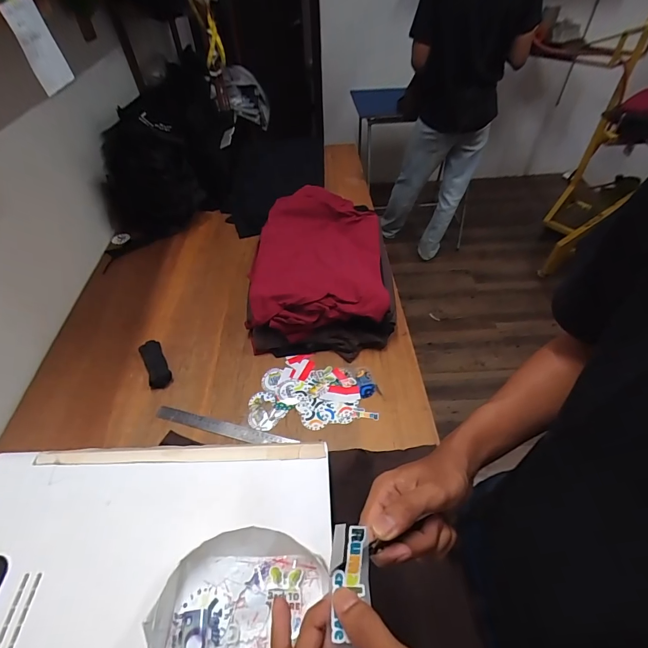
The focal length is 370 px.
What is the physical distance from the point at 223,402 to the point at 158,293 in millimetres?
428

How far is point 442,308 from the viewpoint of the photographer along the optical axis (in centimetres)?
207.6

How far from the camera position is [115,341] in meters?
0.927

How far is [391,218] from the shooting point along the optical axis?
2364 millimetres

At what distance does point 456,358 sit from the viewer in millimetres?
1833

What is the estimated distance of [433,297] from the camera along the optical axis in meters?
2.130

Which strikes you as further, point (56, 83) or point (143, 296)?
point (143, 296)

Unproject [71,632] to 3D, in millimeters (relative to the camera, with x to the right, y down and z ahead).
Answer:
(-283, 345, 414)

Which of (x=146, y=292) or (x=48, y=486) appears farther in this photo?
(x=146, y=292)

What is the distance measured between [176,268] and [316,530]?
865 mm

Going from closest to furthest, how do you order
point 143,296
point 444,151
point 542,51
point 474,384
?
point 143,296 < point 474,384 < point 444,151 < point 542,51

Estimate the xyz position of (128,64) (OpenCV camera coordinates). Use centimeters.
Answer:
(-70.8, -93.8, 133.7)

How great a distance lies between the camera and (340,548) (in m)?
0.269

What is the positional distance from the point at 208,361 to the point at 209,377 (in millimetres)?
47

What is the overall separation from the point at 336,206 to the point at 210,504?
0.894 metres

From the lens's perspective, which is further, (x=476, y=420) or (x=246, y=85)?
(x=246, y=85)

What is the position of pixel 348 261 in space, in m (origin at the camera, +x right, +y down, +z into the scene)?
(0.068, -0.174, 1.029)

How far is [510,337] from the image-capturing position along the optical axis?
6.318ft

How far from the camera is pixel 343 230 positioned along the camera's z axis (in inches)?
44.07

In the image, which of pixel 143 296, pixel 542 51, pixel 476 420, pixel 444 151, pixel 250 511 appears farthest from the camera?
pixel 542 51

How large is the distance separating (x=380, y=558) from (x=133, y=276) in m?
1.017

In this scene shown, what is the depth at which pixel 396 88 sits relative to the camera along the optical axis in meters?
2.435

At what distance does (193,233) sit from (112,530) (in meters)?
0.942
